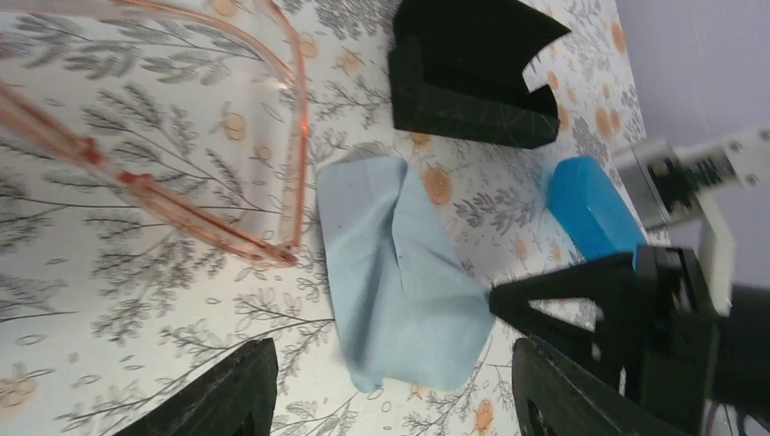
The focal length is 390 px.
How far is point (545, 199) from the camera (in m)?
0.37
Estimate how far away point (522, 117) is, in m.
0.30
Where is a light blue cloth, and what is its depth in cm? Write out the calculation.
Pixel: (415, 320)
Edges: (389, 157), (424, 385)
Size in the image = √((424 - 389)² + (385 - 157)²) = 231 px
Actual size ≈ 14.1 cm
Depth = focal length × actual size / size in the image = 390 × 14.1 / 231 = 23.8 cm
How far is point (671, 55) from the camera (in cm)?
56.7
